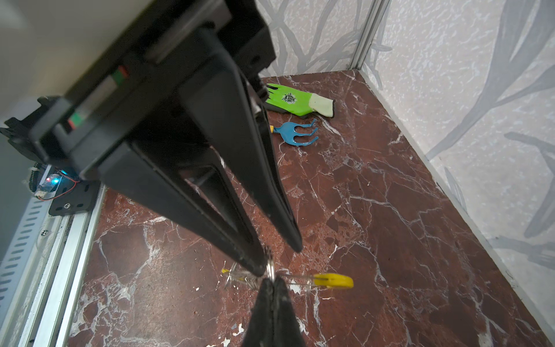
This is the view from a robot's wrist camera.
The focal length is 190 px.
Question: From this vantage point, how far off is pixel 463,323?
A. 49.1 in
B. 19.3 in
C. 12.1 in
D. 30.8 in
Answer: C. 12.1 in

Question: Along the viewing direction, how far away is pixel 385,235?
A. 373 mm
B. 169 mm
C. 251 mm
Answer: A. 373 mm

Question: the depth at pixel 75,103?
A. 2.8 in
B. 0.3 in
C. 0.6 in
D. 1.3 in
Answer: A. 2.8 in

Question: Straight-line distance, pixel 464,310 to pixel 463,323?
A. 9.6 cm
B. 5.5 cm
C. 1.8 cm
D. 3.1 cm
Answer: C. 1.8 cm

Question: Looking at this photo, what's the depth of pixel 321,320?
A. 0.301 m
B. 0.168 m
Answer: A. 0.301 m

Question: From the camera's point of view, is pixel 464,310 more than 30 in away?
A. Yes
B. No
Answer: B. No

